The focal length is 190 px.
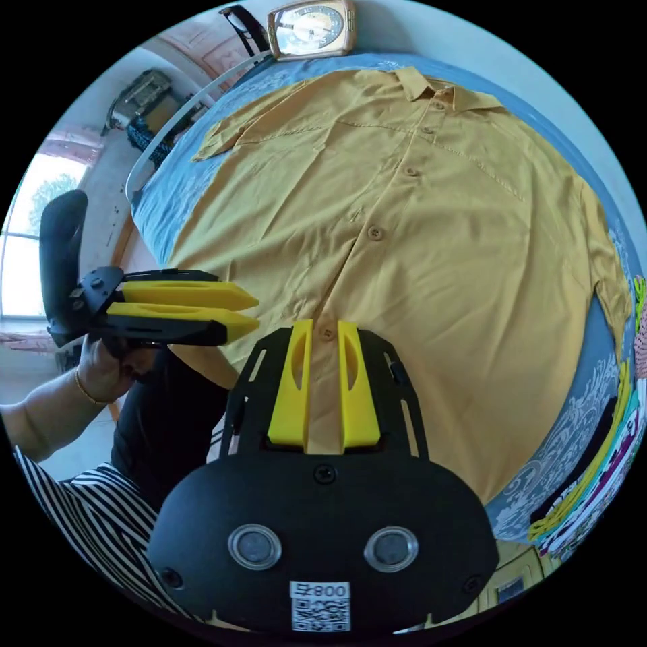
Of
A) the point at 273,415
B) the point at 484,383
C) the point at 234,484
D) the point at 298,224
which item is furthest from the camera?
the point at 298,224

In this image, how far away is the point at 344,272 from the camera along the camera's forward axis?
16.1cm

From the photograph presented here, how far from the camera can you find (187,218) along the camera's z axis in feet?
0.770

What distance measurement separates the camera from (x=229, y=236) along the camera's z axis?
196 millimetres

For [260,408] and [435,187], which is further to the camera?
[435,187]

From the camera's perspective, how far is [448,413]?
139 millimetres

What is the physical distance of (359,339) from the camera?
0.102m

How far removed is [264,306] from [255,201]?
0.133m

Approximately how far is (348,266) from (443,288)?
0.087m

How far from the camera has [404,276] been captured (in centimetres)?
15.1

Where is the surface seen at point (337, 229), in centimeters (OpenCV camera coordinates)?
(1.0, -9.0, 15.9)

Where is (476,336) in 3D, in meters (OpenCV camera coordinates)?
(0.132, 0.007, 0.135)

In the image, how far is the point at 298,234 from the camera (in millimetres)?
170

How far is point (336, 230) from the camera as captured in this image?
15.9cm

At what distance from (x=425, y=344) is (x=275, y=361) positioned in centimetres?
12.5

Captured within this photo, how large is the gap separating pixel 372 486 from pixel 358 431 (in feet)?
0.070

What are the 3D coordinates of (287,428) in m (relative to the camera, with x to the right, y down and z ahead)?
(-0.014, 0.035, 0.060)

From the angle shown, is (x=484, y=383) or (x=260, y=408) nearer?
(x=260, y=408)

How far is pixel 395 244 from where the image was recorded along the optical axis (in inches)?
5.91

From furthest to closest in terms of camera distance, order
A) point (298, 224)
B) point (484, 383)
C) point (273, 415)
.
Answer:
point (298, 224) → point (484, 383) → point (273, 415)

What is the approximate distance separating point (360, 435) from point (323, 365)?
0.359ft

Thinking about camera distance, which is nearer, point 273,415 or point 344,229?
point 273,415
